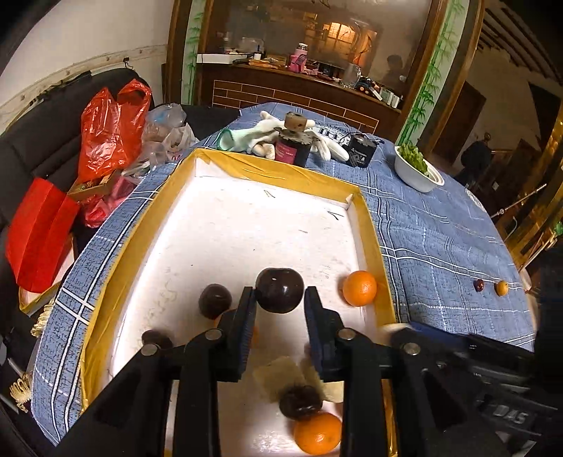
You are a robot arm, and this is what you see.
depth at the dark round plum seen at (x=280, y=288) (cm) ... 11.5
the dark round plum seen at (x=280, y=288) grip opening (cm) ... 2.7
